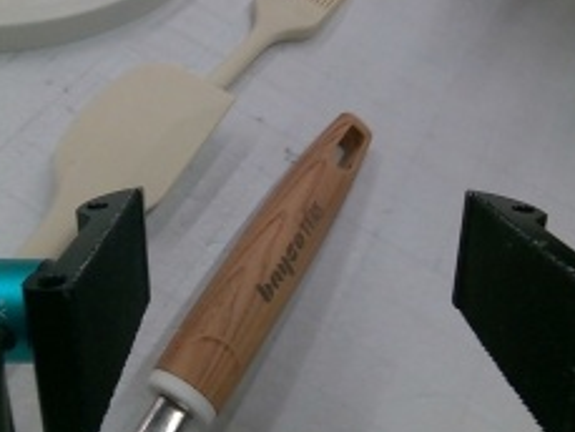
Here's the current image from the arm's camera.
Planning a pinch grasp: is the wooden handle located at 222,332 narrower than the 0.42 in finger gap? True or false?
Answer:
False.
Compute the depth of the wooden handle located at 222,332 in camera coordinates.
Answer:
The wooden handle located at 222,332 sits about 14.2 cm away.
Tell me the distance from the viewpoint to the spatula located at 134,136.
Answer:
The camera is 17.9 cm from the spatula located at 134,136.
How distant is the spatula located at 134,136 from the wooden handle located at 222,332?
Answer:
My estimate is 7.3 cm.
